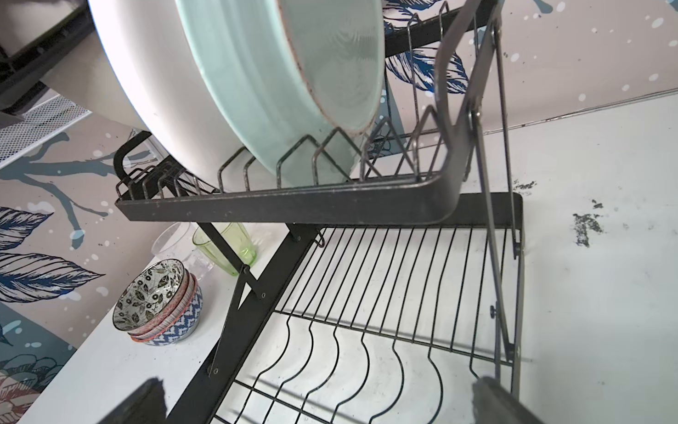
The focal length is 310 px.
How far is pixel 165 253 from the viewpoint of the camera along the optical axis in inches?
20.37

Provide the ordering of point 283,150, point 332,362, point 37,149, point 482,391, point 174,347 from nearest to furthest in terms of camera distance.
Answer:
point 482,391
point 283,150
point 332,362
point 174,347
point 37,149

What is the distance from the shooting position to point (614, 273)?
0.305m

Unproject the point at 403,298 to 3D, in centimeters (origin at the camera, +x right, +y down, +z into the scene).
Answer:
(7.1, 9.1, 35.0)

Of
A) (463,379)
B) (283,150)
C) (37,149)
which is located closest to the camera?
(283,150)

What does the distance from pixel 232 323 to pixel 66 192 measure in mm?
581

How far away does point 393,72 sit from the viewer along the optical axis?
1.873 feet

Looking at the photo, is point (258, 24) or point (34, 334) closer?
point (258, 24)

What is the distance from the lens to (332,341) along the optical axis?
1.151 feet

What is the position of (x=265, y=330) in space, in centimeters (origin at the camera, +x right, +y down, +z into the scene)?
(-9.8, 14.8, 40.4)

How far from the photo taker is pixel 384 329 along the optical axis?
1.107ft

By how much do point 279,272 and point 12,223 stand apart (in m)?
0.572

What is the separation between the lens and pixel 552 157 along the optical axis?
0.447 metres

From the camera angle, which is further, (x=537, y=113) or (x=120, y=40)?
(x=537, y=113)

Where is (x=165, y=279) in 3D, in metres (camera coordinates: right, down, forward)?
(-0.290, 0.106, 0.495)

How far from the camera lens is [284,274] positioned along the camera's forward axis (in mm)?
439

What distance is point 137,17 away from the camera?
5.20 inches

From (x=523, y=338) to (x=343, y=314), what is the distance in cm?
18.1

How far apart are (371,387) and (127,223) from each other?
73.5cm

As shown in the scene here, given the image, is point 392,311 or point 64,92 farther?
point 392,311

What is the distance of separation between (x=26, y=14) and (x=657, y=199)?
1.738 ft

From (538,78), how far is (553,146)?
0.121 m

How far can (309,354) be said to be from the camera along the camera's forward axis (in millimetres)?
347
